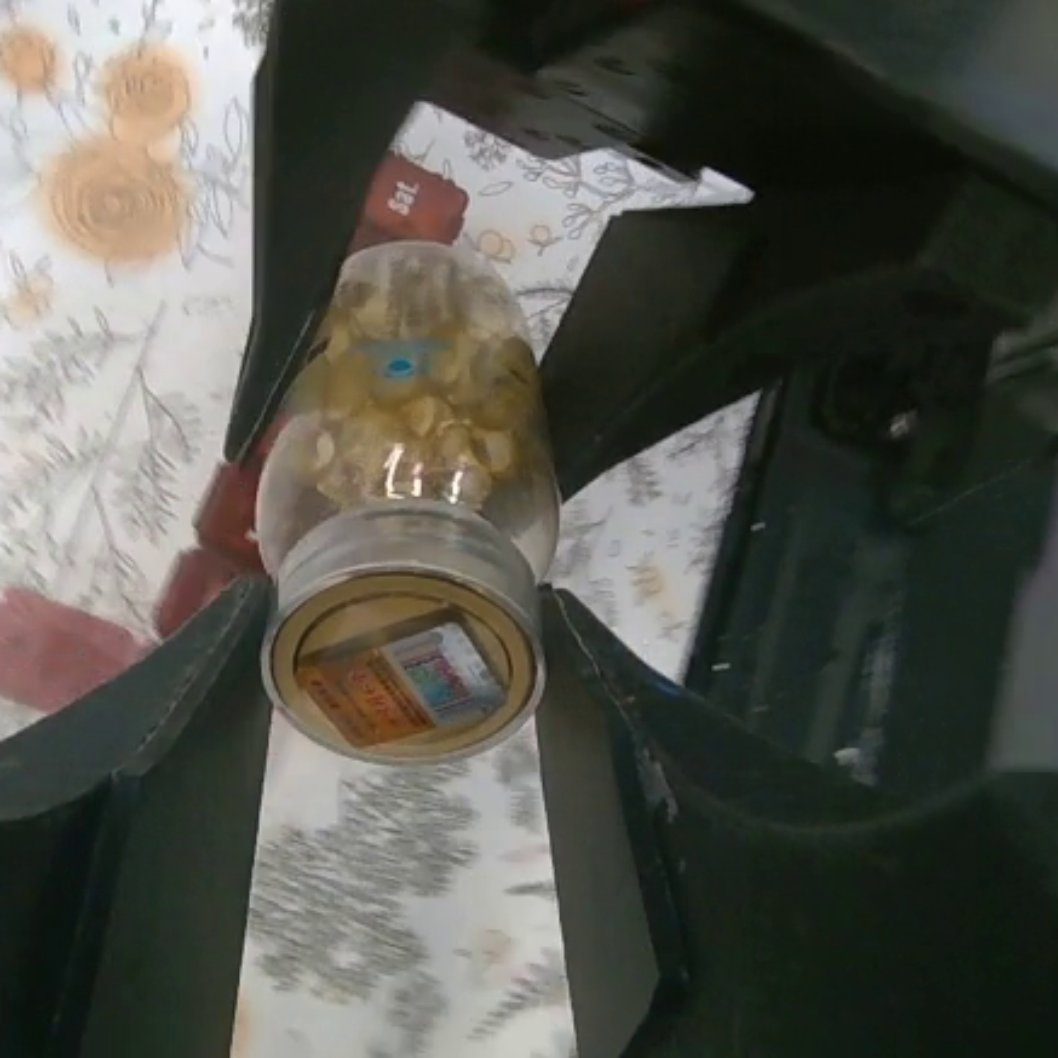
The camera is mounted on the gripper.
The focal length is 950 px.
Q: Would you mind estimating how wide the pill bottle at 410,483 is? In centimetres, please.
A: 4.9 cm
Q: How far into the scene is the pill bottle at 410,483, counting from the camera? In centimetres, please.
A: 14.0 cm
